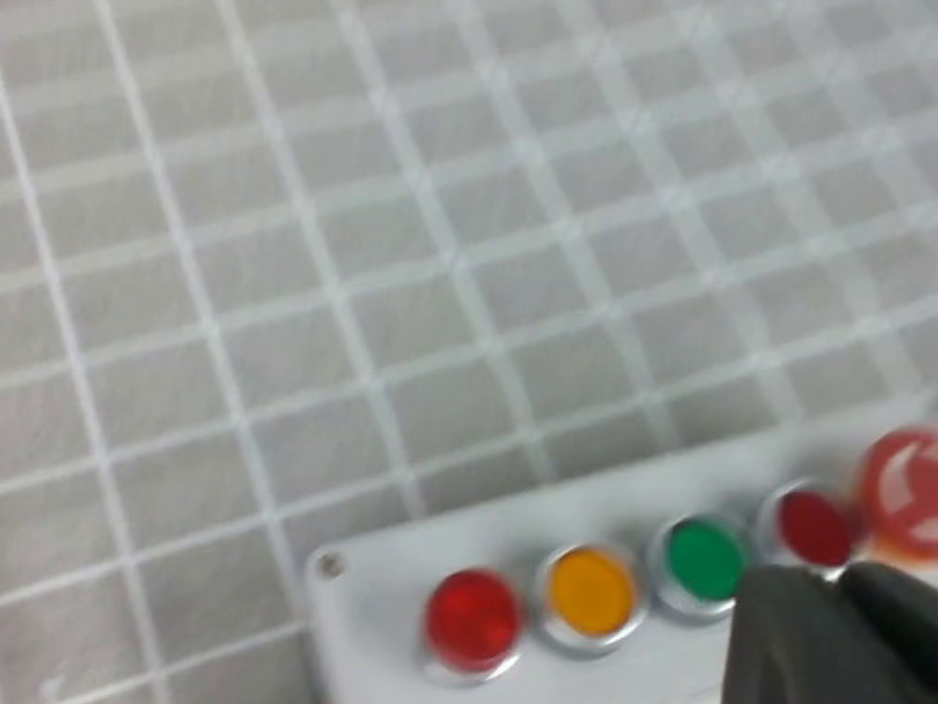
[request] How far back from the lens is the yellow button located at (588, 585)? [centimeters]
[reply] 33.0 centimeters
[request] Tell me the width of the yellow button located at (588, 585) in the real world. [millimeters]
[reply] 25 millimeters
